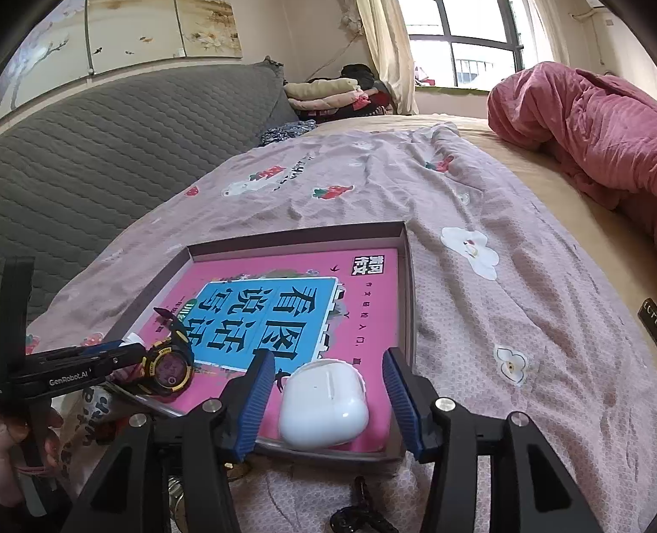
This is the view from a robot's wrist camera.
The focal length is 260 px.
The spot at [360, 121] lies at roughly 1.390 meters from the camera.
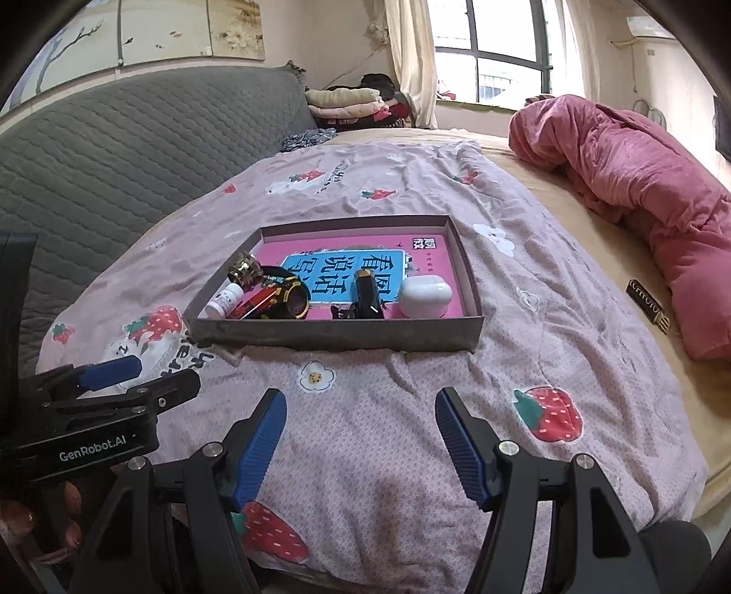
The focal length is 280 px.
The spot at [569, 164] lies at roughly 0.610 meters from the camera.
